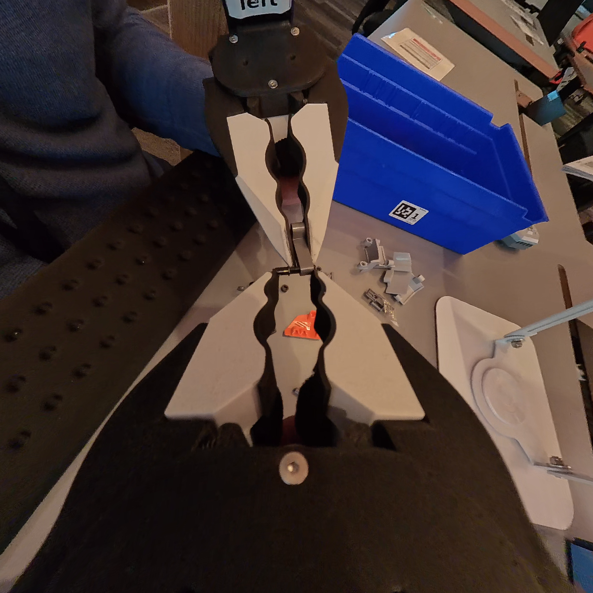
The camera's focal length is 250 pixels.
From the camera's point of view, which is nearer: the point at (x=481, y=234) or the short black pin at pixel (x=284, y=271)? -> the short black pin at pixel (x=284, y=271)
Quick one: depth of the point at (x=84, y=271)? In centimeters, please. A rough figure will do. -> 19 cm
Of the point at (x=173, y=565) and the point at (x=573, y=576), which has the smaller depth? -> the point at (x=173, y=565)
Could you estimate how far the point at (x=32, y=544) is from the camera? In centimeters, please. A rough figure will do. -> 14 cm
